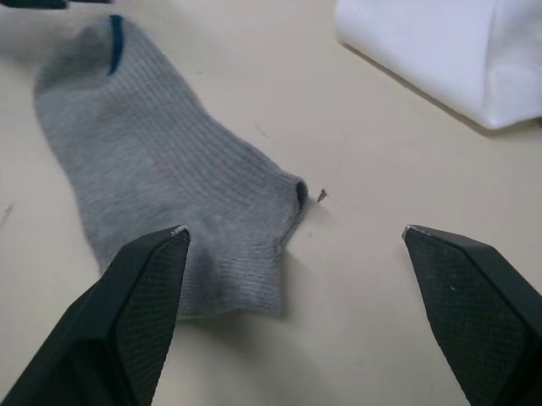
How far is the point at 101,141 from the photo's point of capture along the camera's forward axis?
16.0 centimetres

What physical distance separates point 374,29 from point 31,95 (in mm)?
194

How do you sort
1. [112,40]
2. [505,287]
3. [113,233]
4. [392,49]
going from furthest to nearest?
[112,40] > [392,49] > [113,233] > [505,287]

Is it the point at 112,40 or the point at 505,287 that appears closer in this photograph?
the point at 505,287

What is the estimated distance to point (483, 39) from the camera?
0.480 feet

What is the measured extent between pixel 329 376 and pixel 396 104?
121 millimetres

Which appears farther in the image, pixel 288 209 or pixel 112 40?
pixel 112 40

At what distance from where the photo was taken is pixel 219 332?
0.355ft

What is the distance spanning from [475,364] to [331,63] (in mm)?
153

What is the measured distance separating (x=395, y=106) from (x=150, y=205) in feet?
0.392

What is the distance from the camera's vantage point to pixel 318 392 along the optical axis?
9.9cm

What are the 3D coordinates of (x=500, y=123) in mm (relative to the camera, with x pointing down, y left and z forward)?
(-33, -96, 136)

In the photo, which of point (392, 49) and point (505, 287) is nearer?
point (505, 287)

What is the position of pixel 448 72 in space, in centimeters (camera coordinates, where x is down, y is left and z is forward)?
(-5.8, -7.9, 14.6)

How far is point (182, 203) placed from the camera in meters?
0.135

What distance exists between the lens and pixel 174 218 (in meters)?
0.130

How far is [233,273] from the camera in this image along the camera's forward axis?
11.7 cm

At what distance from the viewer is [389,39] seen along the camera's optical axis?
16.3cm

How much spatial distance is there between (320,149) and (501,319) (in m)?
0.098

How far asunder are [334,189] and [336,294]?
43mm

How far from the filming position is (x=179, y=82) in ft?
0.580

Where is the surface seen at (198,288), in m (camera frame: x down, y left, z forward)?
(0.030, 0.025, 0.114)

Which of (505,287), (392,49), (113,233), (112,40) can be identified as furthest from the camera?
(112,40)
